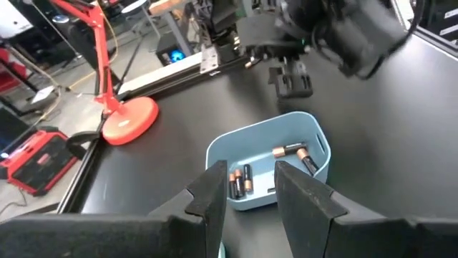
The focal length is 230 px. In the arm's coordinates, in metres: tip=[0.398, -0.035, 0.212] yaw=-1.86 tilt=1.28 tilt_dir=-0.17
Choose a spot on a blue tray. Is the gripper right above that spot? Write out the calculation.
Blue tray: at (244, 146)
Spot straight below the gripper: below the image
Gap right in the image ≈ -0.050 m
Gap up in the image ≈ 0.194 m
Image right, in the arm's axes = (cos(yaw), sin(yaw)) = (cos(-1.86), sin(-1.86)) = (-0.285, -0.958)
Image up, in the arm's axes = (-sin(yaw), cos(yaw)) = (0.958, -0.285)
Move = gap right × image right + gap up × image up = -0.050 × (-0.285, -0.958) + 0.194 × (0.958, -0.285) = (0.200, -0.007) m
New position = tip + move = (0.398, -0.035) + (0.200, -0.007) = (0.598, -0.042) m
Distance to move = √(0.200² + (-0.007)²) = 0.200 m
Lined up (within 0.02 m)? 0.200 ≥ 0.02, so no
